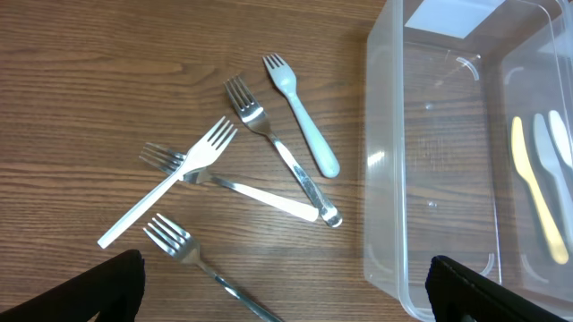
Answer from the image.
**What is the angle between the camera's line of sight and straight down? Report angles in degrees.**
16

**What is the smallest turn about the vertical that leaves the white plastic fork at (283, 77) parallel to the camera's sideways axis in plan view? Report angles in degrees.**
62

